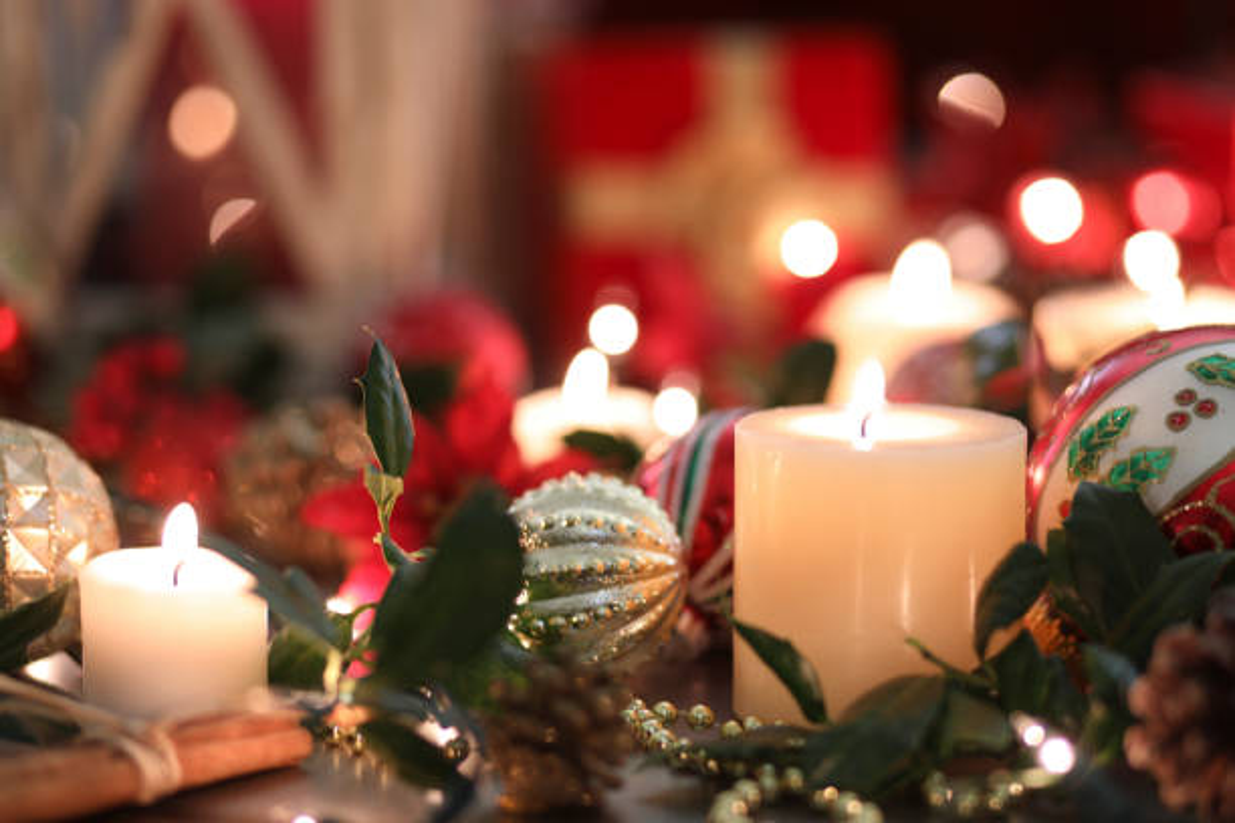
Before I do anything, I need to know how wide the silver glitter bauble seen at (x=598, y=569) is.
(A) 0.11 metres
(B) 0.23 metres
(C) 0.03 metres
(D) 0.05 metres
(D)

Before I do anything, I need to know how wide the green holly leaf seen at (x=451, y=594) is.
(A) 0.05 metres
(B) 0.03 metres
(B)

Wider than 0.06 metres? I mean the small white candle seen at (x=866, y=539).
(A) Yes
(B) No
(A)

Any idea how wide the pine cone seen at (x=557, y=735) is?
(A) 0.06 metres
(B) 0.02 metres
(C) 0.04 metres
(C)

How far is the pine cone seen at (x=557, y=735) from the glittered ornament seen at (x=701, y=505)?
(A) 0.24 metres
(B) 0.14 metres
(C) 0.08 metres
(B)

